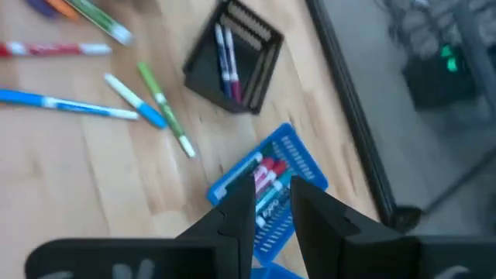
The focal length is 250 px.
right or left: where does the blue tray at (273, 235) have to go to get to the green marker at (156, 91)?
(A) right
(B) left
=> (B) left
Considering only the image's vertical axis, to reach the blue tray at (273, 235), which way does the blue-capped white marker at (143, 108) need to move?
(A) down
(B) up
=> (A) down
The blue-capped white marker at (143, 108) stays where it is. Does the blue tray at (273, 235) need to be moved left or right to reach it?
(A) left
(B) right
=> (A) left
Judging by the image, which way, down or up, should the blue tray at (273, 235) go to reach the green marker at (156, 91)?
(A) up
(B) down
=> (A) up
